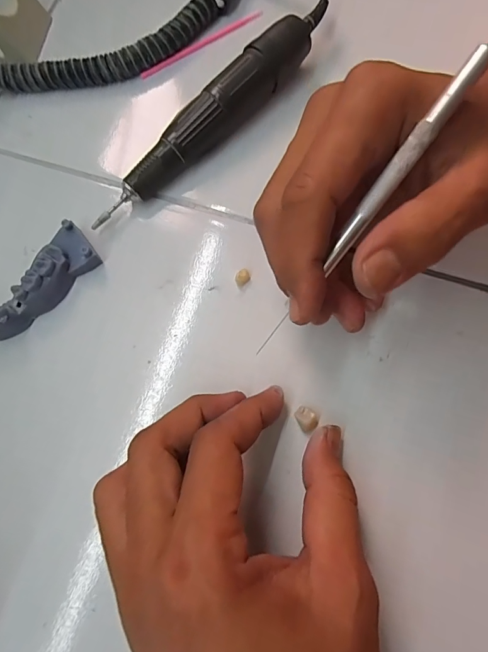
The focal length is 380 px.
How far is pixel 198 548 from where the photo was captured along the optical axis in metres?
0.129

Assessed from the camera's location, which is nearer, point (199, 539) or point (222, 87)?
point (199, 539)

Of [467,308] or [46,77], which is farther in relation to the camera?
[46,77]

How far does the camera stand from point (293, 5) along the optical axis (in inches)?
10.34

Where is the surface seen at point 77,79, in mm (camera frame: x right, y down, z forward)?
(-108, -159, 245)

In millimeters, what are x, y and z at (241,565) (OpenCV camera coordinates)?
(-1, 81, 132)

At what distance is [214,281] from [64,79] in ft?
0.547

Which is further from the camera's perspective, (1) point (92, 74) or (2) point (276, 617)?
(1) point (92, 74)

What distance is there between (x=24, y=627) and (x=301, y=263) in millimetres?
237

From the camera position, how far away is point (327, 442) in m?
0.181

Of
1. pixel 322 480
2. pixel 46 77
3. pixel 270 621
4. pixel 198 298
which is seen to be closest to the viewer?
pixel 270 621

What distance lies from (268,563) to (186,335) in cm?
11.5

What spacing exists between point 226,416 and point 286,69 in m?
0.207

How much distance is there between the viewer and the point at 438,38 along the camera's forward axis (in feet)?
1.144

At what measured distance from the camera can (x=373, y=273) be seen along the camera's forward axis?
0.136 m

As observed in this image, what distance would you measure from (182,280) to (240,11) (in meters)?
0.200

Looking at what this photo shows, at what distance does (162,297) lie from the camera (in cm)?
22.0

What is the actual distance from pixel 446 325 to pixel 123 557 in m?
0.191

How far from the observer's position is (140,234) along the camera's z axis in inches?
8.96

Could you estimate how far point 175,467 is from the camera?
16.2cm

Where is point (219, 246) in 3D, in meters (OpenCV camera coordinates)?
(-0.014, -0.047, 0.225)

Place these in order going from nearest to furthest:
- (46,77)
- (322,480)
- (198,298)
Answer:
1. (322,480)
2. (198,298)
3. (46,77)

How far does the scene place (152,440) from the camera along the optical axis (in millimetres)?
167
